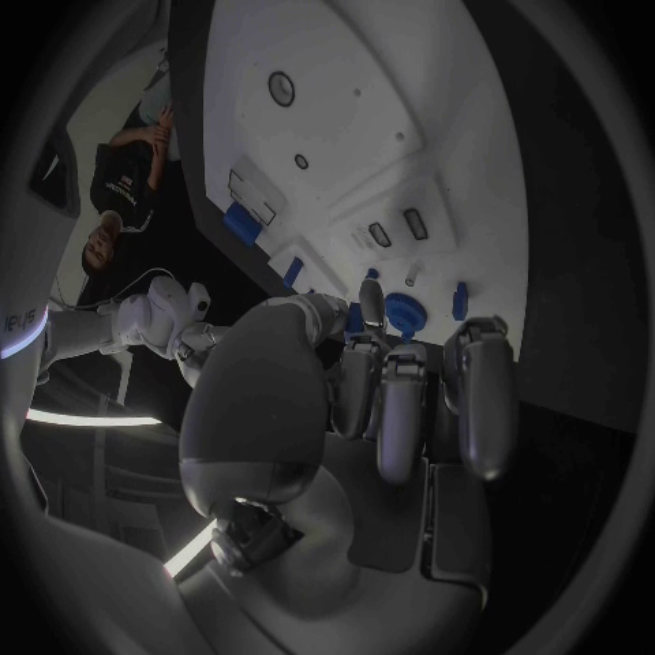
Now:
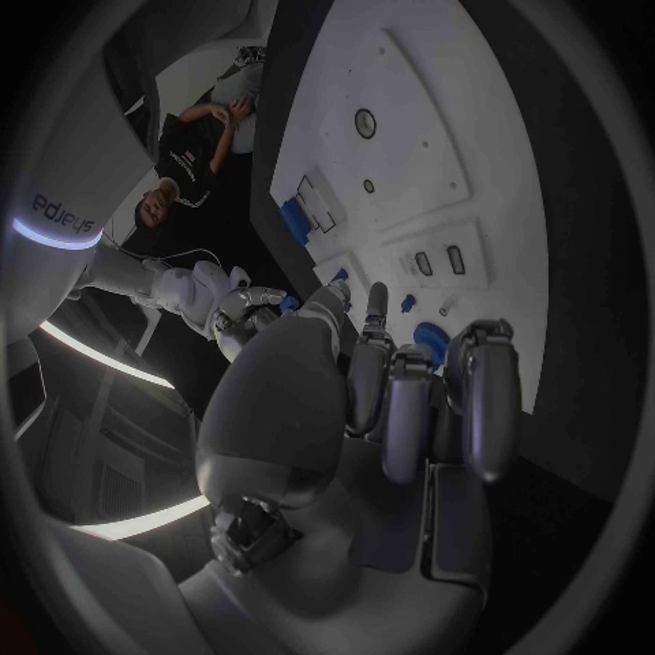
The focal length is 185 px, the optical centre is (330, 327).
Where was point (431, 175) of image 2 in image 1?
[372, 129]
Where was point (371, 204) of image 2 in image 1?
[309, 180]
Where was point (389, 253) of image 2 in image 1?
[339, 230]
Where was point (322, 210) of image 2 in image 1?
[260, 202]
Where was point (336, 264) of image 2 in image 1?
[289, 253]
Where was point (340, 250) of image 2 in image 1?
[289, 238]
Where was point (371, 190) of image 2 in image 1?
[305, 165]
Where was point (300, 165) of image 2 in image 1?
[228, 159]
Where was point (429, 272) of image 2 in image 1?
[387, 242]
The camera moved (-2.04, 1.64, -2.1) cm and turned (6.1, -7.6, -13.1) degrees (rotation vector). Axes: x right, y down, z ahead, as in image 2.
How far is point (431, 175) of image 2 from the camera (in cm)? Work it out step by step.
Match in image 1: (372, 129)
Lens distortion: too large to triangulate
Estimated depth ≈ 10.7 cm
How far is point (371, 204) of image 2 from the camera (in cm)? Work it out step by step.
Match in image 1: (309, 180)
Lens distortion: too large to triangulate
Estimated depth ≈ 17.2 cm
